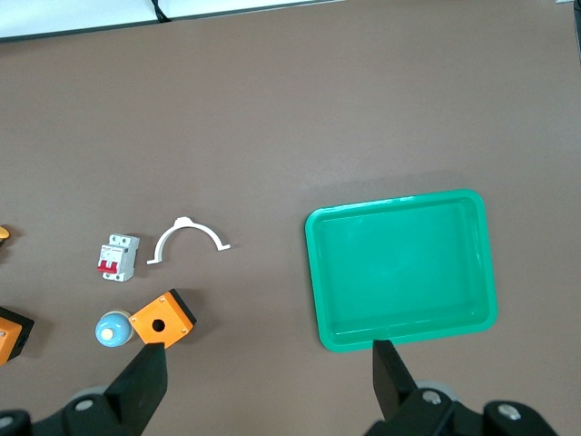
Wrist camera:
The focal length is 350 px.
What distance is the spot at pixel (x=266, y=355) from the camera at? 653 mm
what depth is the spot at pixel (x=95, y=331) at 644 mm
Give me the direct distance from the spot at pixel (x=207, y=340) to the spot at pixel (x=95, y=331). 207 mm
